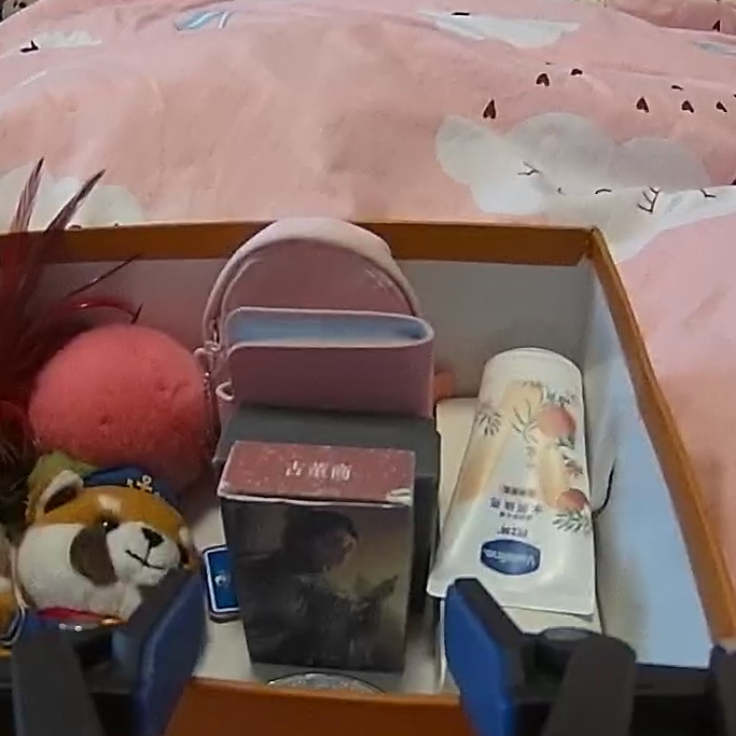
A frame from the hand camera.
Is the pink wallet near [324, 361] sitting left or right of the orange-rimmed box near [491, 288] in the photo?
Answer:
left
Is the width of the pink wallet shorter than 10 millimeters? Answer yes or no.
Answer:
No
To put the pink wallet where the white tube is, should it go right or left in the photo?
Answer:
right
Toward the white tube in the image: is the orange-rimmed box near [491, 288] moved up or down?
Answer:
down
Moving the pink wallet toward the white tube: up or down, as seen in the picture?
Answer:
down
